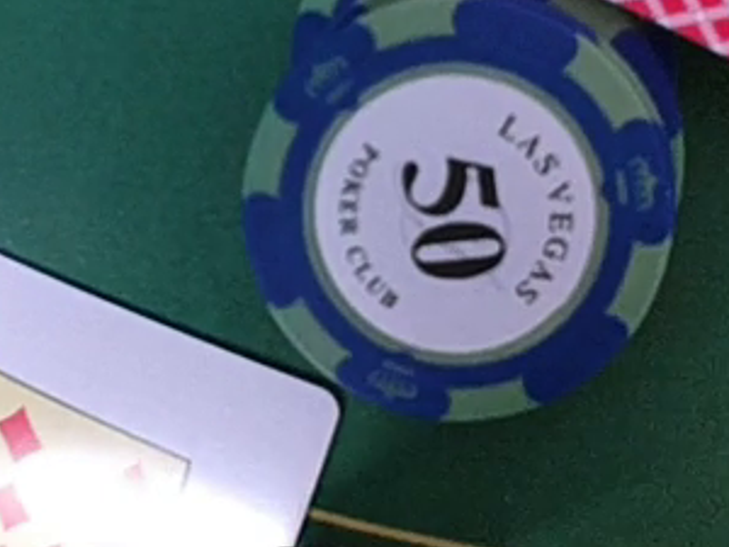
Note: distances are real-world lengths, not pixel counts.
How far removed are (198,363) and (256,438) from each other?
0.01 metres

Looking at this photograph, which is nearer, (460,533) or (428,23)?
(428,23)

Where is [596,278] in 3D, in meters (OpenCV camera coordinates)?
(0.021, 0.001, 0.072)

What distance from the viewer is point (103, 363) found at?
10.0cm

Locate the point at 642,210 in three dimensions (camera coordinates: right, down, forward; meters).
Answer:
(0.024, -0.005, 0.070)

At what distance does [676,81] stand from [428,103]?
2.7 cm

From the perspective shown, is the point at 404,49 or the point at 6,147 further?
the point at 6,147

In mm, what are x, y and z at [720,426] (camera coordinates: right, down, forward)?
(40, 18, 87)

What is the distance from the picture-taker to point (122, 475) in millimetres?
103

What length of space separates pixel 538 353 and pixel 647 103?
0.081 ft

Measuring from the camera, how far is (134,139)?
0.301 ft

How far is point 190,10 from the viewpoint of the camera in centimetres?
8.7

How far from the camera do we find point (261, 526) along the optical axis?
101mm

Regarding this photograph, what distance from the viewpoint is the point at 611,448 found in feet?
0.29

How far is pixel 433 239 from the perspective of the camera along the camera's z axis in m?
0.07

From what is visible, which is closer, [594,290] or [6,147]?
[594,290]

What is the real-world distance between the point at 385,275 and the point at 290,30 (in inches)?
1.15

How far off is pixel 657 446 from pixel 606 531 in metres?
0.01

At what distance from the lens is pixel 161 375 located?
0.10 m

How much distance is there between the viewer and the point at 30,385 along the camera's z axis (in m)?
0.10

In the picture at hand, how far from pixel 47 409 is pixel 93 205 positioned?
0.097ft
